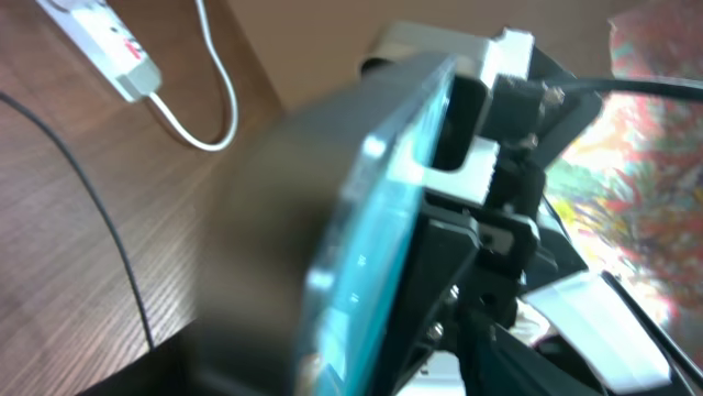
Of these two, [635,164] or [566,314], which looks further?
[635,164]

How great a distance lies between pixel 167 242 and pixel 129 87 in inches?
7.11

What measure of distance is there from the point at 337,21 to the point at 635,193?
247.3cm

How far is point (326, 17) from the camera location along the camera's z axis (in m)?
0.661

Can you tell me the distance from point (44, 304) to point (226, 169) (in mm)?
297

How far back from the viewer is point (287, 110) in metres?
0.779

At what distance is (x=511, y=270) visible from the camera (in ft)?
0.509

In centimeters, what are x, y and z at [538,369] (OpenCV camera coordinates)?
(3.3, 3.0, 6.3)

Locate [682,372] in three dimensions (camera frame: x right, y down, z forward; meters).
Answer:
(0.290, 0.151, 0.309)

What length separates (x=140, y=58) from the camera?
411mm

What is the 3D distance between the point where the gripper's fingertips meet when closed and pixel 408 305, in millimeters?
27

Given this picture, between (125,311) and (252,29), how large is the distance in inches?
22.28

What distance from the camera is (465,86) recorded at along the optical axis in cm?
11.0

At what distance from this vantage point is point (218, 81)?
23.02 inches

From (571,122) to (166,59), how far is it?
0.502 metres

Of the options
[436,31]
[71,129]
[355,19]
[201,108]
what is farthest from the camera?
[355,19]

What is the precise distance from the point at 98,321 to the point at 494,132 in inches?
14.18

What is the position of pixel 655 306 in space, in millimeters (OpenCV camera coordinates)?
(2255, 795, 2617)

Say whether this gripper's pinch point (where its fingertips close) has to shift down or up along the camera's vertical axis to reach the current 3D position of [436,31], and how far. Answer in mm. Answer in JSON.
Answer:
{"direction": "up", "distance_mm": 88}

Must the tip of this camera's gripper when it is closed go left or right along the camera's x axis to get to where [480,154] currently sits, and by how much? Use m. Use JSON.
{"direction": "right", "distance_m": 0.049}

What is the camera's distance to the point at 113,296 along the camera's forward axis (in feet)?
1.093

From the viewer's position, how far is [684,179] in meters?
2.173

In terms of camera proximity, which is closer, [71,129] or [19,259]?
[19,259]

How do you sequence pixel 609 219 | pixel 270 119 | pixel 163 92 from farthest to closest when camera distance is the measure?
pixel 609 219, pixel 270 119, pixel 163 92

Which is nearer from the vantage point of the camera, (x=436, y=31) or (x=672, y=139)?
(x=436, y=31)

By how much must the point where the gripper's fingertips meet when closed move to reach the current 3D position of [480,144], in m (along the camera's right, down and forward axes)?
(0.049, -0.054, 0.038)

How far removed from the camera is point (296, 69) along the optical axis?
72.0cm
